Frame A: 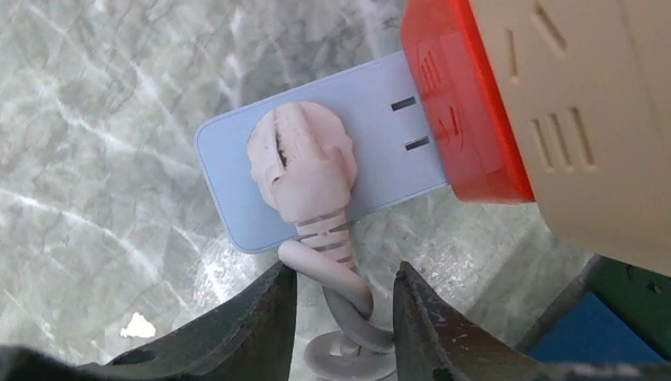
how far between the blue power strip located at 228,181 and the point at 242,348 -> 0.098 m
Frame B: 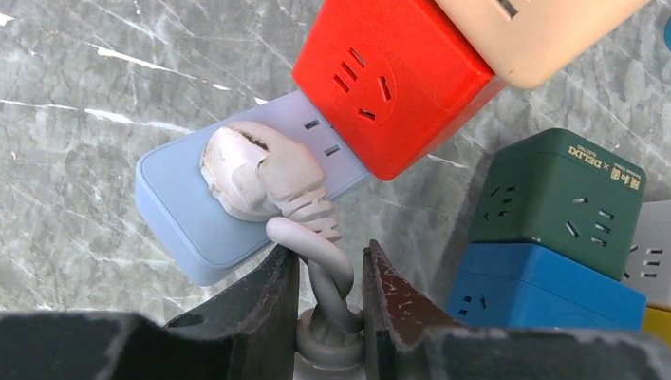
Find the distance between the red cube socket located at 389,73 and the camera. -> 0.130 m
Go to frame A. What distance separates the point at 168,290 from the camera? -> 0.186 m
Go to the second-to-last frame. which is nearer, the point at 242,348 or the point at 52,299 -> The point at 242,348
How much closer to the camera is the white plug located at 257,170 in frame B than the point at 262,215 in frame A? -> 0.052 m
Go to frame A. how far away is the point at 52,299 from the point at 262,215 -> 0.087 m
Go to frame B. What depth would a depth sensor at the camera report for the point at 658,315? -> 0.182 m
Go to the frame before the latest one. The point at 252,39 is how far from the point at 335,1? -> 0.032 m
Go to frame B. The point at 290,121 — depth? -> 0.155 m
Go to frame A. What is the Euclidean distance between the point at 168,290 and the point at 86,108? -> 0.071 m
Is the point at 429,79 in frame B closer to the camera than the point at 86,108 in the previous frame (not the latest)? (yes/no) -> Yes
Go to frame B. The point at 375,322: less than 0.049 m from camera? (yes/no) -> No
